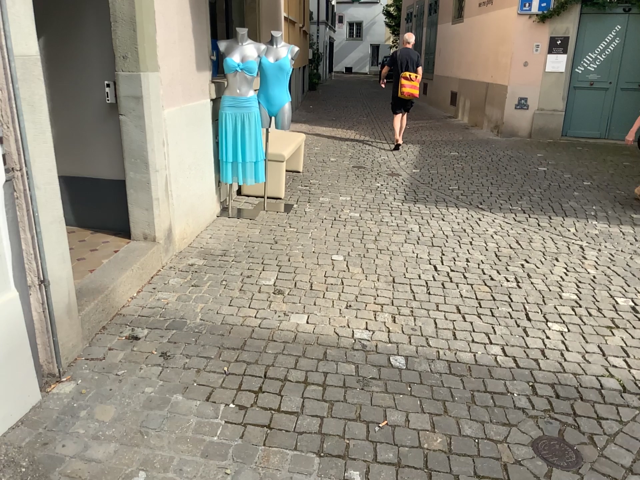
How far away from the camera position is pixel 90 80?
345 cm

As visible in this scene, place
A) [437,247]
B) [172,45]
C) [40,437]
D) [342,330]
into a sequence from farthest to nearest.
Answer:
[437,247] > [172,45] > [342,330] > [40,437]

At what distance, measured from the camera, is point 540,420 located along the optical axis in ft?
7.59

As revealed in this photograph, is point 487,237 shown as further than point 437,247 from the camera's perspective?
Yes

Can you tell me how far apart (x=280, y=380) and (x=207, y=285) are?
43.5 inches

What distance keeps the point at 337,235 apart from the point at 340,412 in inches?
92.3

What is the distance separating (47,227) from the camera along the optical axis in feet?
7.29

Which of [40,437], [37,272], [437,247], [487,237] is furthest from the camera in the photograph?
[487,237]

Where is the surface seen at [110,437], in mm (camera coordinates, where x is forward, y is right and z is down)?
(2020, -778, 750)

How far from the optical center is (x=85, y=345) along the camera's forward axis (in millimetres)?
2582

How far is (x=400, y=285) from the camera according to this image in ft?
11.7

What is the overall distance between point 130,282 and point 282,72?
8.52ft

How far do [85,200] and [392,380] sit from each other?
99.6 inches

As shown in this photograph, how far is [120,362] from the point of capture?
8.17 ft

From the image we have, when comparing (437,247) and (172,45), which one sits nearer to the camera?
(172,45)

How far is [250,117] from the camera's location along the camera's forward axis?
14.7 feet

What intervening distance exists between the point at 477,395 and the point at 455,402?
0.13m

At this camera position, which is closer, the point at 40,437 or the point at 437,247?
the point at 40,437

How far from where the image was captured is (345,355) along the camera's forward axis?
269 cm

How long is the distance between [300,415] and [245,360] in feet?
1.55

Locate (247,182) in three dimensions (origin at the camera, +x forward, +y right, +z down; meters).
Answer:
(4.69, -0.59, -0.51)

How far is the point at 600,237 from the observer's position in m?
4.89

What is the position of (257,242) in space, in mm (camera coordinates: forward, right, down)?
(4152, -447, 17)
